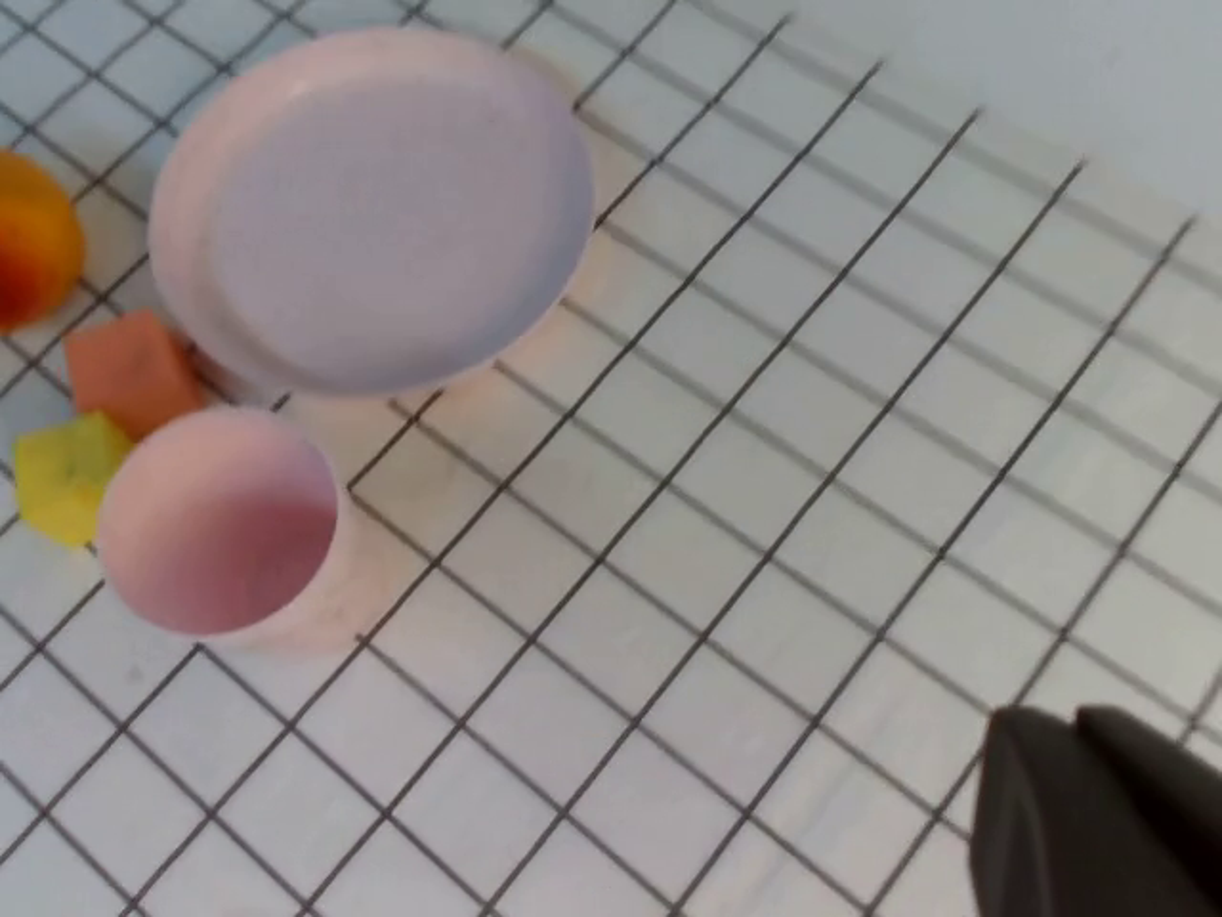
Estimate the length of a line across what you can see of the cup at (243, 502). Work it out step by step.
Real size ≈ 8.2 cm
Endpoints: (115, 589), (320, 452)
Size in pixels = √((320 - 115)² + (589 - 452)²) = 247 px
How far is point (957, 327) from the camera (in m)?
0.484
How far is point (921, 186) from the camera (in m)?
0.510
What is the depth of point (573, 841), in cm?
42.5
